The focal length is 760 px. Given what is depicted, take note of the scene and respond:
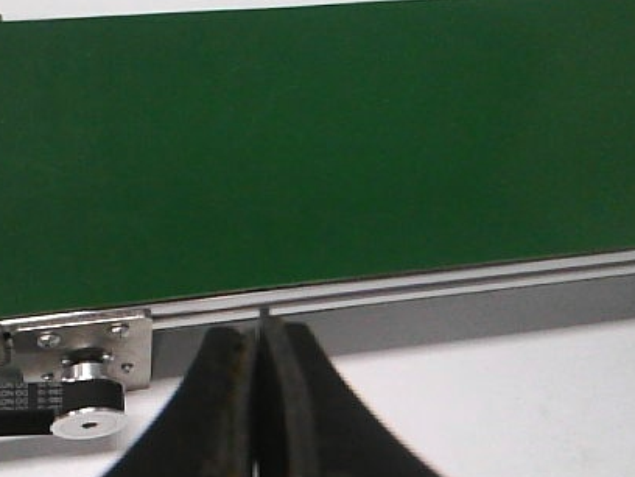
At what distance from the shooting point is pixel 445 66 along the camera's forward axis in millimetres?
363

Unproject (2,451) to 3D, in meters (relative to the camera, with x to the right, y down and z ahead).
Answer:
(-0.128, 0.086, 0.306)

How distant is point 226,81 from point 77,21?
3.00 inches

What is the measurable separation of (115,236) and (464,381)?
6.74 inches

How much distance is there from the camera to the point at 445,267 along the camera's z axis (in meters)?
0.303

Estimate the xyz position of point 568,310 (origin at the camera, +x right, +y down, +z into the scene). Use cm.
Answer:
(12.1, 3.5, 38.6)

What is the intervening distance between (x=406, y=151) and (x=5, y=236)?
0.551 feet

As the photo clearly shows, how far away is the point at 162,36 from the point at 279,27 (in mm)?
56

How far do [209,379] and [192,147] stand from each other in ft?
0.738

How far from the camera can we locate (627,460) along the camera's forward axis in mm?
350

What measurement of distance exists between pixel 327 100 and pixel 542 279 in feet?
0.387

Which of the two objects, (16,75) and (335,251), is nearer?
(335,251)

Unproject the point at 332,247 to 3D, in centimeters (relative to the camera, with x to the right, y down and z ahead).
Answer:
(0.6, 0.3, 30.0)

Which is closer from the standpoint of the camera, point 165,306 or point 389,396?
point 165,306

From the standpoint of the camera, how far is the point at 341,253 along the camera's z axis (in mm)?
299

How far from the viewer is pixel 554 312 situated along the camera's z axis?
15.12 inches

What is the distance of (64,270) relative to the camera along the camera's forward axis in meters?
0.276

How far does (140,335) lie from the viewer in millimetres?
286

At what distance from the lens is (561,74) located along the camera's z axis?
0.372 meters

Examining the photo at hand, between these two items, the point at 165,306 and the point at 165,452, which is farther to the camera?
the point at 165,306

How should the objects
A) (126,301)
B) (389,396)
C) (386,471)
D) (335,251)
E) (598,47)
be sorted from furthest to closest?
(598,47)
(389,396)
(335,251)
(126,301)
(386,471)

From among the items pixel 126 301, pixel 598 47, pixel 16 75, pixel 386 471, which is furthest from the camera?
pixel 598 47

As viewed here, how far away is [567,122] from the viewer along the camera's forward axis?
0.356 metres
